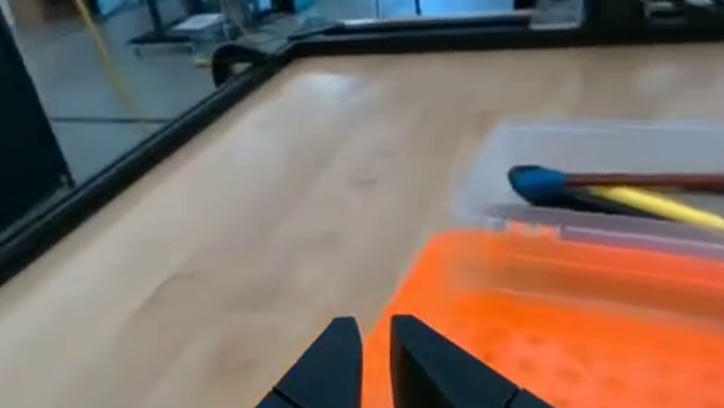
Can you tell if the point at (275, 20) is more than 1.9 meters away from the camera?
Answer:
Yes
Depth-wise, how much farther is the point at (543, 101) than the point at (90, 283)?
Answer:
Approx. 0.163 meters
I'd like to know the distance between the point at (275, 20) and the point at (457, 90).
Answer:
Approx. 3.615 meters
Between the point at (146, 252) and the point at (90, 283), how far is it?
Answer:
Approx. 0.041 meters
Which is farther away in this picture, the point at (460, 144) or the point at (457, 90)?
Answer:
The point at (457, 90)
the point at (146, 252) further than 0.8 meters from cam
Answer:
No
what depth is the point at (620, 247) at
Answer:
Approx. 0.281 meters
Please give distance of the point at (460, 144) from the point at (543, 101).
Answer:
Approx. 0.104 meters
